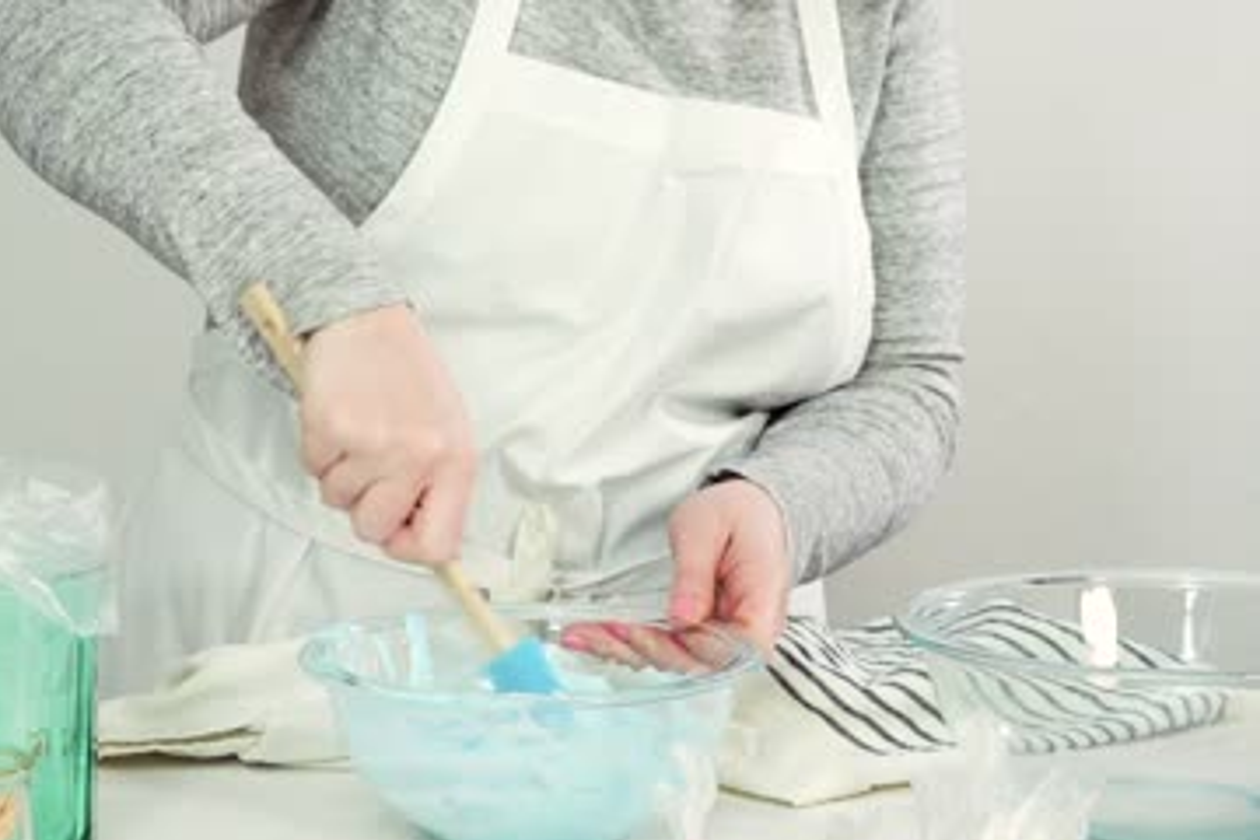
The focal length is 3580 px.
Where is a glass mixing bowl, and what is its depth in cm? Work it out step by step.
Location: (516, 736)
Edge pixels: (334, 708), (715, 747)
Span in pixels = sqrt((715 - 334)^2 + (747 - 708)^2) = 383 px
Actual span ≈ 17.8 cm
Depth = focal length * actual span / span in pixels = 3580 * 17.8 / 383 = 166.4 cm
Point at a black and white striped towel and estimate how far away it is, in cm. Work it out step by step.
Location: (1023, 701)
Edge pixels: (771, 673), (1223, 705)
Span in pixels = sqrt((1223 - 771)^2 + (705 - 673)^2) = 453 px
Actual span ≈ 22.9 cm
Depth = focal length * actual span / span in pixels = 3580 * 22.9 / 453 = 181.0 cm
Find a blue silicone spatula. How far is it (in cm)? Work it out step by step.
Location: (491, 628)
Edge pixels: (246, 292), (540, 691)
Span in pixels = sqrt((540 - 246)^2 + (691 - 292)^2) = 496 px
Actual span ≈ 23.6 cm
Depth = focal length * actual span / span in pixels = 3580 * 23.6 / 496 = 170.3 cm
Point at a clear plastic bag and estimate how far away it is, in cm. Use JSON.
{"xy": [1, 530], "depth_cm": 164.2}
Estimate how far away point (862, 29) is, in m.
2.080
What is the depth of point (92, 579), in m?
1.659
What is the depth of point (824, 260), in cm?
206.5
